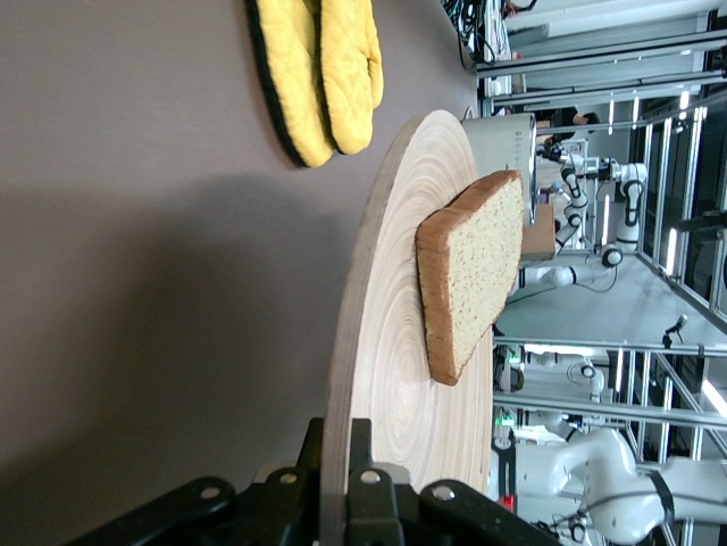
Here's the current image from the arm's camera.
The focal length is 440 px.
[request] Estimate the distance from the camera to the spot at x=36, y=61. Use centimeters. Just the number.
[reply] 15.8
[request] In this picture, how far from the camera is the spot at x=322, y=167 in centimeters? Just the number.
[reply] 37.7
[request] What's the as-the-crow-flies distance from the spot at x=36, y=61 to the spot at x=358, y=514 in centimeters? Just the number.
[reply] 18.6
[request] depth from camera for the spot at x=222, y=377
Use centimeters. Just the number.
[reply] 25.5
